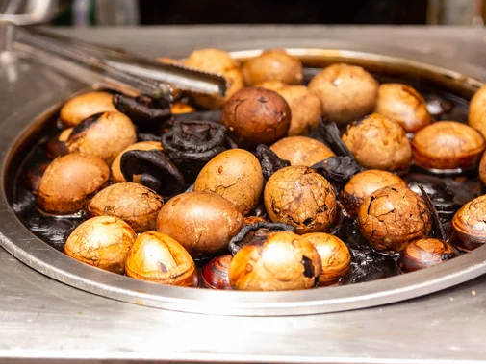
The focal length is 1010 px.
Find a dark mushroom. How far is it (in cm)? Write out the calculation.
Position in the image: (193, 144)
Edges: (173, 162), (217, 123)
Apparent span = √((217 - 173)² + (162 - 123)²) = 59 px
True span ≈ 3.9 cm
Distance from the camera = focal length × true span / apparent span = 1010 × 3.9 / 59 = 66.8 cm
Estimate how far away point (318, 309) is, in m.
0.542
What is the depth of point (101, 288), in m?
0.555
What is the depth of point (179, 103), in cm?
74.2
